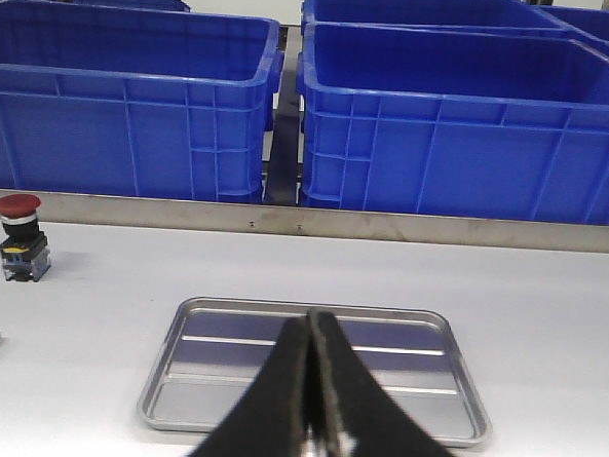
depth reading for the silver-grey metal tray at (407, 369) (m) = 0.402
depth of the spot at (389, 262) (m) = 0.558
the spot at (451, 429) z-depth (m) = 0.352
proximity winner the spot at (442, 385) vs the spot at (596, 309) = spot at (442, 385)
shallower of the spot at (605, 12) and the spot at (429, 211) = spot at (429, 211)
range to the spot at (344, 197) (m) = 0.596
